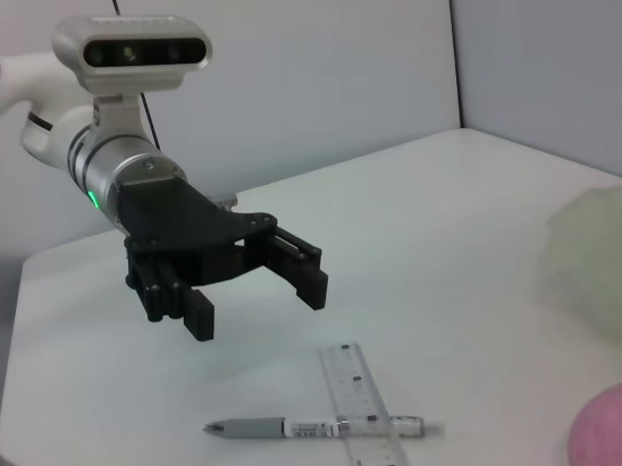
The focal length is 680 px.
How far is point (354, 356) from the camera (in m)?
0.488
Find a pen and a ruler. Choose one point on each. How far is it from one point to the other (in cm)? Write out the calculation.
Pen: pixel (406, 425), depth ≈ 40.3 cm
Ruler: pixel (378, 458), depth ≈ 39.1 cm
Gap in the image plane ≈ 2.4 cm
Depth gap = 40.3 − 39.1 = 1.2 cm
Total distance = √(gap in the image plane² + depth gap²) = √(2.4² + 1.2²) = 2.7 cm
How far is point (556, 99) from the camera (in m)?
0.730
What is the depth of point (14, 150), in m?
0.784
